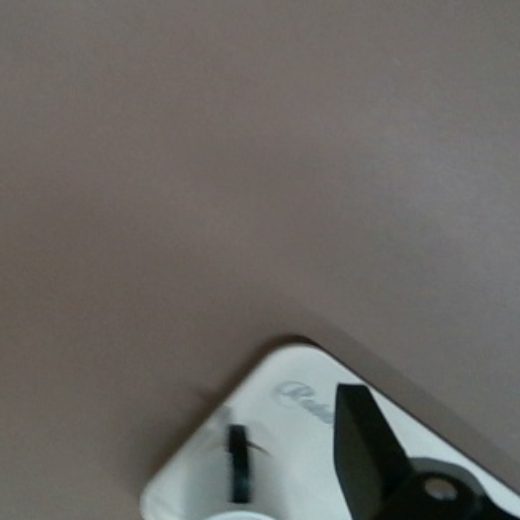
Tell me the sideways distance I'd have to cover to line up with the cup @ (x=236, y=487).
4.4 cm right

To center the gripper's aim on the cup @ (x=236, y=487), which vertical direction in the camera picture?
Down

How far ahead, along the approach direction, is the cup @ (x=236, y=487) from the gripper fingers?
27.0 cm

